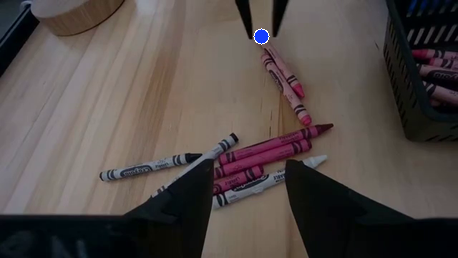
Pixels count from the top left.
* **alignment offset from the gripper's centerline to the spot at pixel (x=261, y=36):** 0.02 metres to the right, 0.07 metres up
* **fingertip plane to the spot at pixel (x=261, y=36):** 0.16 metres
